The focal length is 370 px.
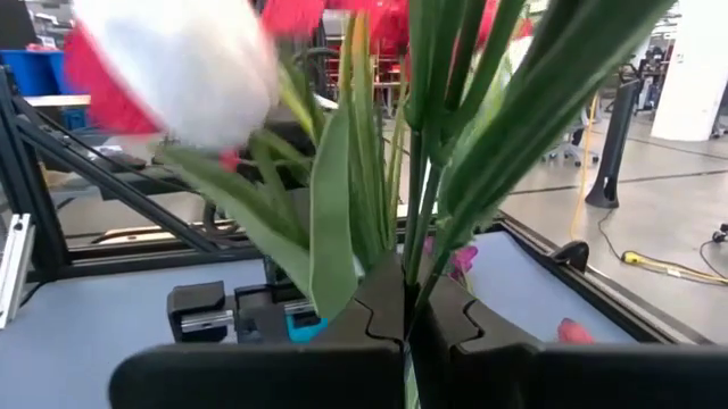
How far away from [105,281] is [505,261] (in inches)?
23.48

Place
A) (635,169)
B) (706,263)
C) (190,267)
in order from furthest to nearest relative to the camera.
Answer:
(635,169)
(706,263)
(190,267)

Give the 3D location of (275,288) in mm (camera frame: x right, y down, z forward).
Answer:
(-63, 55, 247)

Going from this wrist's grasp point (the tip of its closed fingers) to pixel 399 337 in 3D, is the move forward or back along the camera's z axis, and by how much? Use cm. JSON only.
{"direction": "back", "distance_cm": 5.0}

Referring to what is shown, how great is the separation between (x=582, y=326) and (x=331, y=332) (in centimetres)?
46.7

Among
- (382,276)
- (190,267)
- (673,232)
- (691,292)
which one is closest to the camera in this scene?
(382,276)

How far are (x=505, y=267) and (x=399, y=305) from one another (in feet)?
1.724

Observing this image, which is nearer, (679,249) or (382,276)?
(382,276)

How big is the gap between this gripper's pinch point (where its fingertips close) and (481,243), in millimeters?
548

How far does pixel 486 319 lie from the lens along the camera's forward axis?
65 millimetres

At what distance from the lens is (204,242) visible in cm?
56.7

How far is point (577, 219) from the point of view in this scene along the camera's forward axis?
2.777 m

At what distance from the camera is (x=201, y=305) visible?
0.222m

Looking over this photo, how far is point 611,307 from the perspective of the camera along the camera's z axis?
1.457ft

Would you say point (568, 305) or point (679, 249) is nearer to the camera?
point (568, 305)

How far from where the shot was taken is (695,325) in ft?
5.514

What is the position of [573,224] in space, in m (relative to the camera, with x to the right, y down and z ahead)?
(1.527, 0.135, 2.722)

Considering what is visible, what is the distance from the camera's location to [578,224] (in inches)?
106.97

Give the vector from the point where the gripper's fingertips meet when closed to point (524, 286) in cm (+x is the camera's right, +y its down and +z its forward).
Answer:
(20.6, 9.4, 39.9)

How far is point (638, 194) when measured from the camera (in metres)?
3.245

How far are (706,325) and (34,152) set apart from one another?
2421 mm

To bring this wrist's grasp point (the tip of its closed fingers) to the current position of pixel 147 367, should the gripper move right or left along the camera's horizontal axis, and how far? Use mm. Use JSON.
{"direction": "left", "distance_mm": 31}

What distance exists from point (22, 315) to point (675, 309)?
93.79 inches

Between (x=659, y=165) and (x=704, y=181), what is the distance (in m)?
0.396

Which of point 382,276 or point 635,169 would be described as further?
point 635,169

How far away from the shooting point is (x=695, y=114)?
408.8 centimetres

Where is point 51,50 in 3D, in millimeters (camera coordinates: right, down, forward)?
(-1569, -770, 1790)
